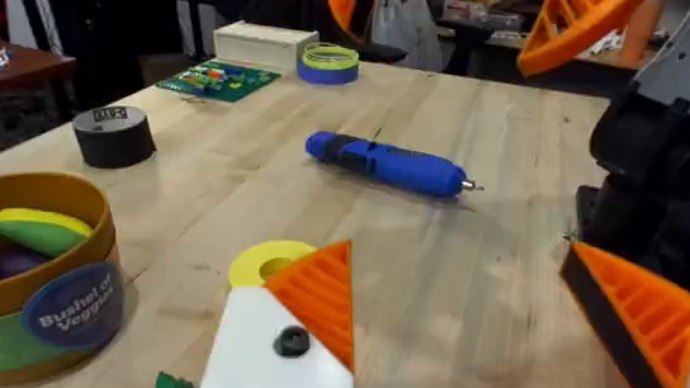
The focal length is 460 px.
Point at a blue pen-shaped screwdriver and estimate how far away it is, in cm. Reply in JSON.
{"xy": [384, 164], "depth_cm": 54.3}
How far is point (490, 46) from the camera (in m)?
1.900
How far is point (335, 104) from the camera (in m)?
0.774
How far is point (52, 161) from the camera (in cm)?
57.9
